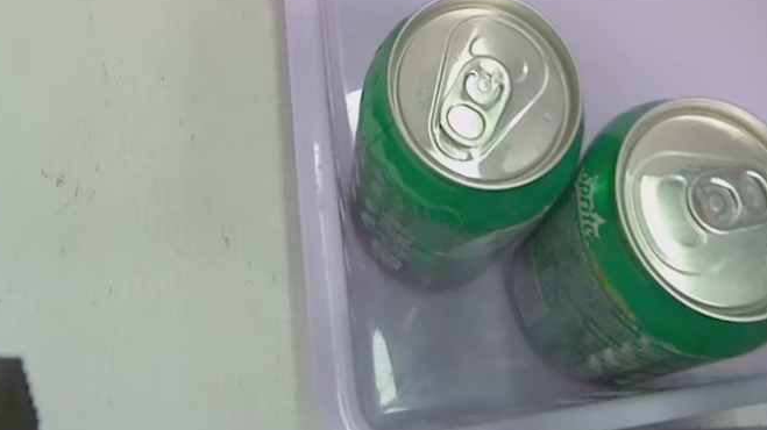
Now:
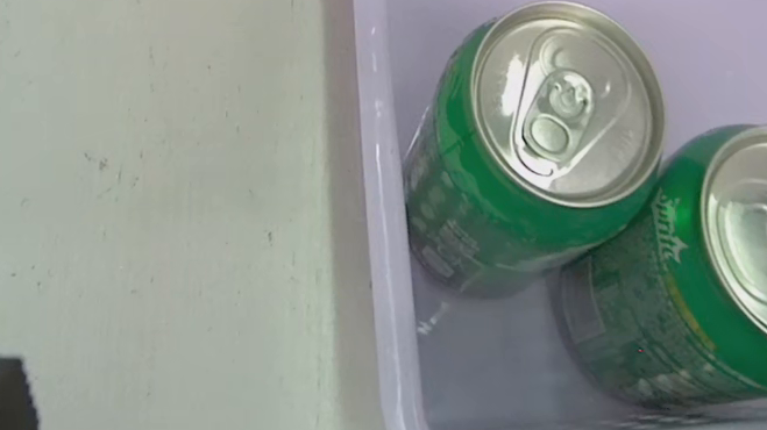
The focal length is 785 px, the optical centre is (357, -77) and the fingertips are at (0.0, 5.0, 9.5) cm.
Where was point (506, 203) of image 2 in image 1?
[430, 191]
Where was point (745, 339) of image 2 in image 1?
[662, 308]
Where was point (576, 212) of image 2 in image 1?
[497, 195]
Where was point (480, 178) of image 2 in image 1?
[401, 168]
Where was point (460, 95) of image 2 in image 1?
[381, 89]
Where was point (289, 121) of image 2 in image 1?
[242, 128]
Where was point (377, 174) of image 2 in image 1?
[314, 172]
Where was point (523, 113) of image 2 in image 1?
[440, 102]
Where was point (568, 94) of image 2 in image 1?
[485, 80]
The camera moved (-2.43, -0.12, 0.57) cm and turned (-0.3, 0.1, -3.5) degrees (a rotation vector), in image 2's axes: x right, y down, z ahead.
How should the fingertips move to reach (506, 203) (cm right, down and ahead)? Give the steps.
Match in image 1: (430, 191)
Lens distortion: small
Without the rotation = (430, 191) rotated by (0.3, -0.1, 3.5) degrees = (412, 190)
Shift in x = 412 - 506 = -94 px
Pixels from centre = 412 - 357 = 55 px
Depth = (focal length · move right - pixels from centre · move ahead) / shift = (785 · (-2.43) - 55 · 0.57) / (-94) = (-1907.55 - 31.35) / (-94) = -1938.9 / (-94) = 20.6 cm
Right of the camera ≈ 3.9 cm
Down from the camera ≈ 6.9 cm
Offset = (right, down, depth) - fingertips = (3.9, 6.9, 20.6) - (0.0, 5.0, 9.5) = (3.9, 1.9, 11.1) cm
Between the fingers? no
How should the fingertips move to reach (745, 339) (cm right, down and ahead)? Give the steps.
Match in image 1: (662, 308)
Lens distortion: small
Without the rotation = (662, 308) rotated by (0.3, -0.1, 3.5) degrees = (636, 320)
Shift in x = 636 - 745 = -109 px
Pixels from centre = 636 - 357 = 279 px
Depth = (focal length · move right - pixels from centre · move ahead) / shift = (785 · (-2.43) - 279 · 0.57) / (-109) = (-1907.55 - 159.03) / (-109) = -2066.58 / (-109) = 19.0 cm
Right of the camera ≈ 9.3 cm
Down from the camera ≈ 9.4 cm
Offset = (right, down, depth) - fingertips = (9.3, 9.4, 19.0) - (0.0, 5.0, 9.5) = (9.3, 4.4, 9.5) cm
Between the fingers? no
